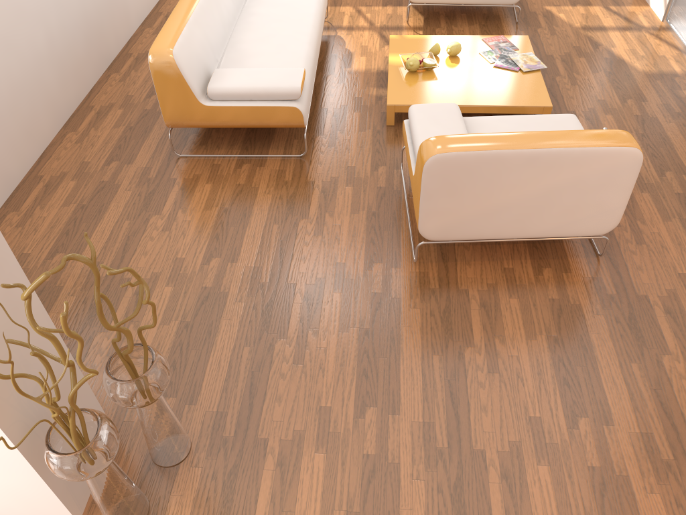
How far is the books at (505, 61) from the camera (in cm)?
401.0
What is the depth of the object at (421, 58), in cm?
398.2
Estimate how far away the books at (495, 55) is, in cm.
408.6
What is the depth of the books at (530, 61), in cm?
398.4
